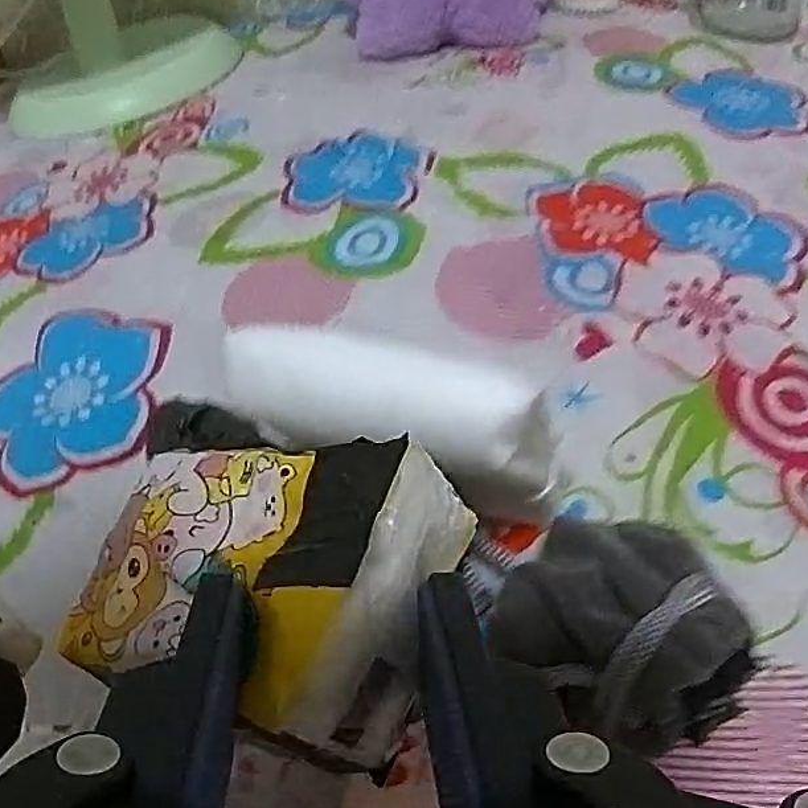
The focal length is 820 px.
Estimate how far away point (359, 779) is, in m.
0.155
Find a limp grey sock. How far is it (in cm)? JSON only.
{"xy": [615, 614], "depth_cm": 16.4}
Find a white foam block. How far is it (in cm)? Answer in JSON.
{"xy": [377, 389], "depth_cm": 16.3}
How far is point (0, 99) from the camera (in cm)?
58.5
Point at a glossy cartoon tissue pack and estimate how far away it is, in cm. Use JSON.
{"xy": [205, 548], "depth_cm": 14.1}
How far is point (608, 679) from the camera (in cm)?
15.7
